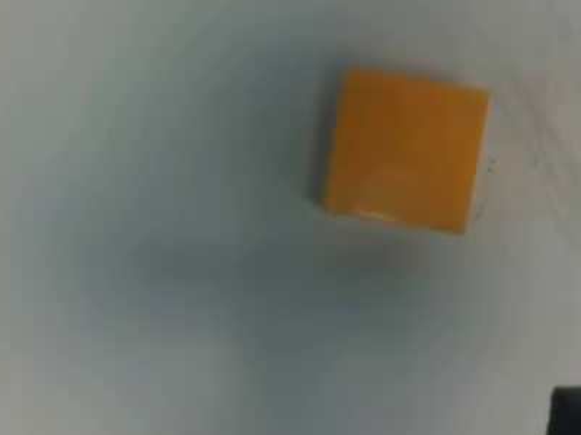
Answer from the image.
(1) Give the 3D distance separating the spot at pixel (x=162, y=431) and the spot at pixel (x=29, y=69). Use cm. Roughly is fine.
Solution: Approximately 13 centimeters.
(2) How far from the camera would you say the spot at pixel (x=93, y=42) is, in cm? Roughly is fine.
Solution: Its depth is about 29 centimeters.
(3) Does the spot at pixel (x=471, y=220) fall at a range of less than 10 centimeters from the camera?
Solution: nope
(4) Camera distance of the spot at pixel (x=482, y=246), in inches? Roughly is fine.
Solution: Depth: 11 inches.
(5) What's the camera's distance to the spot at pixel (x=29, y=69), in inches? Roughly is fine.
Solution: Its depth is about 11 inches.
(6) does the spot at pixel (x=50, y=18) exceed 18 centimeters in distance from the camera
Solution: yep
